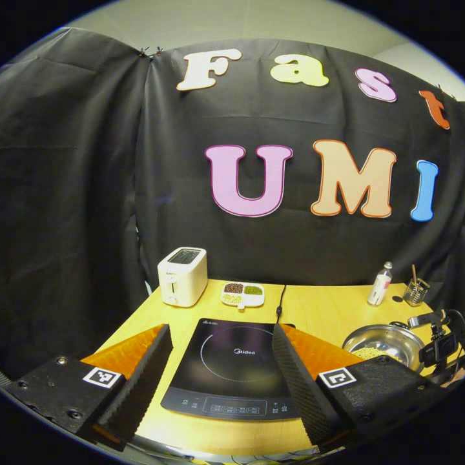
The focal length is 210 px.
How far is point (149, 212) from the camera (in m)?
0.86
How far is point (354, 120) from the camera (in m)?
0.57
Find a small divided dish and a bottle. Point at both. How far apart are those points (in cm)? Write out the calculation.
Small divided dish: at (244, 294), depth ≈ 73.7 cm
Bottle: at (385, 275), depth ≈ 56.3 cm
Gap in the image plane ≈ 51.2 cm
Depth gap = 73.7 − 56.3 = 17.4 cm
Total distance = √(gap in the image plane² + depth gap²) = √(51.2² + 17.4²) = 54.1 cm
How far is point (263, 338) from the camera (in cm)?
45.0
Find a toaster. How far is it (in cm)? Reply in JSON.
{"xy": [181, 268], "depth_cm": 63.3}
